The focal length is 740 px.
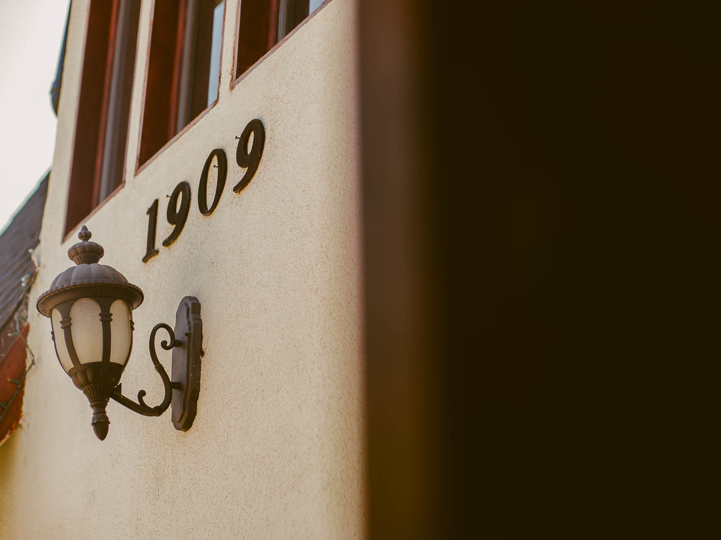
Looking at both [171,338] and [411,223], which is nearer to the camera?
[411,223]

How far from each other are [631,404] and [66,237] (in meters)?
3.50

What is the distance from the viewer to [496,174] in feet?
7.79

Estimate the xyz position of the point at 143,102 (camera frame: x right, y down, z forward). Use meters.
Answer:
(-1.13, -0.87, 3.89)

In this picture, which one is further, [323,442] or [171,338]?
[171,338]

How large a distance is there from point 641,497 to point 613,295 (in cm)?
66

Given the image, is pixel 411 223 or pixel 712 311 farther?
pixel 712 311

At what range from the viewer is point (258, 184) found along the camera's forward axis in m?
2.75

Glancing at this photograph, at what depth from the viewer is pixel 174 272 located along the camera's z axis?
321 cm

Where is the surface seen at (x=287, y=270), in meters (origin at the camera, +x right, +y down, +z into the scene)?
(-0.24, 0.00, 2.45)

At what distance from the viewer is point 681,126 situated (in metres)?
2.90

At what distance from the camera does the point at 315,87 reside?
251cm

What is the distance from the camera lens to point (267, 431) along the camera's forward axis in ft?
7.71

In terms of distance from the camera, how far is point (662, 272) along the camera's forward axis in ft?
8.76

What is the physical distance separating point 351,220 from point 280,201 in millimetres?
456

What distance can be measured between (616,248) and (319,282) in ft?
3.49

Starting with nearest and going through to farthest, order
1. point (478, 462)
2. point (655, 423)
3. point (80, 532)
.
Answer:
1. point (478, 462)
2. point (655, 423)
3. point (80, 532)

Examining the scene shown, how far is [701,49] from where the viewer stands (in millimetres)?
3040

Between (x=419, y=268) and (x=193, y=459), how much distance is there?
3.96ft

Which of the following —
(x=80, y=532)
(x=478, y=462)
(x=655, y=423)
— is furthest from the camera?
(x=80, y=532)

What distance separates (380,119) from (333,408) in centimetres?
88

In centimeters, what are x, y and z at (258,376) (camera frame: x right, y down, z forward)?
(-34, 36, 248)

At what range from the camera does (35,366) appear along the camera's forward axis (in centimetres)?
459
